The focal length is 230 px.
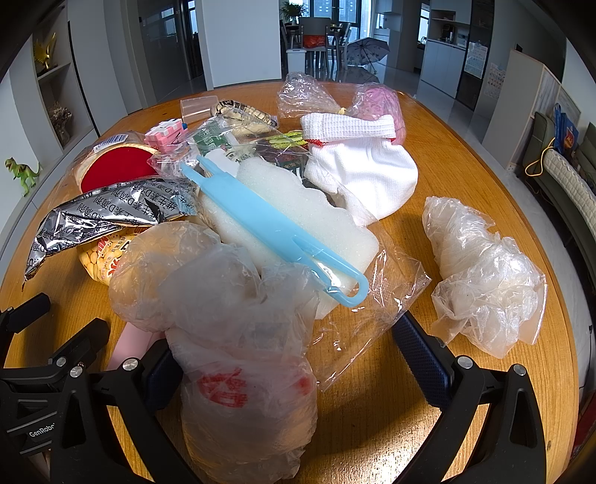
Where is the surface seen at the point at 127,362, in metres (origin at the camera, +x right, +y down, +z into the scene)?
(-0.063, 0.041, 0.059)

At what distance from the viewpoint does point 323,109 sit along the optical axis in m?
0.195

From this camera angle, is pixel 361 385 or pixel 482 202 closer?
pixel 361 385

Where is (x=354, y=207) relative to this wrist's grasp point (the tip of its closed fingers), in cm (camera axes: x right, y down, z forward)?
(3.2, -6.2, 0.1)

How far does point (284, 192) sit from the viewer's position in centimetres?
10.9

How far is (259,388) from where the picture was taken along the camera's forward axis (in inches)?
2.37

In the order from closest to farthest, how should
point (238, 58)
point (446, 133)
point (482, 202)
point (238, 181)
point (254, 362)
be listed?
point (254, 362), point (238, 181), point (482, 202), point (446, 133), point (238, 58)

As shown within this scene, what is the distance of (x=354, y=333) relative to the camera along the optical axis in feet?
0.346

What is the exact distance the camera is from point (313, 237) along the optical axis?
9.7cm

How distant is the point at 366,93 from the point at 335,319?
0.654ft

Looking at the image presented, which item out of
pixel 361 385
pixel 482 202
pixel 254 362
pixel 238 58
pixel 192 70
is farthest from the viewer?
pixel 192 70

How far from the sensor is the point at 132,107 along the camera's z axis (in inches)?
67.68

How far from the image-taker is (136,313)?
0.073 m

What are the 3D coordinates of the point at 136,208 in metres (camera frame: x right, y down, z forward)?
(-0.092, -0.024, 0.104)

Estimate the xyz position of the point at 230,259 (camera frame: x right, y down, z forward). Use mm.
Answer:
(-24, 3, 80)

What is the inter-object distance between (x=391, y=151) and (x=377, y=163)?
0.045 feet

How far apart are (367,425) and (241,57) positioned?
2656 mm

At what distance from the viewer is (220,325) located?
68 mm

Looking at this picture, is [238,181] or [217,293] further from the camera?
[238,181]

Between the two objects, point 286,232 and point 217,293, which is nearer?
point 217,293

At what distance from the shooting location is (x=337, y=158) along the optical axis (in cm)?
12.7

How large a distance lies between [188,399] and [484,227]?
0.159 metres

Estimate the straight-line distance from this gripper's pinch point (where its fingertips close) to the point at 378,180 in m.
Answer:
0.095

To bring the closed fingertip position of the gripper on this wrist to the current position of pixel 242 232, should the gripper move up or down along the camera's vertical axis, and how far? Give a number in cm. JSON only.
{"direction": "up", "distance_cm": 4.5}

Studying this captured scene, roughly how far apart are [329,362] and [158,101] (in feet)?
10.618

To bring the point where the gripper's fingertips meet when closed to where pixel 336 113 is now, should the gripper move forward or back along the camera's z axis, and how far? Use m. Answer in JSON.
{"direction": "forward", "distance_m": 0.072}

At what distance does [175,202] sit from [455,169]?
0.860 ft
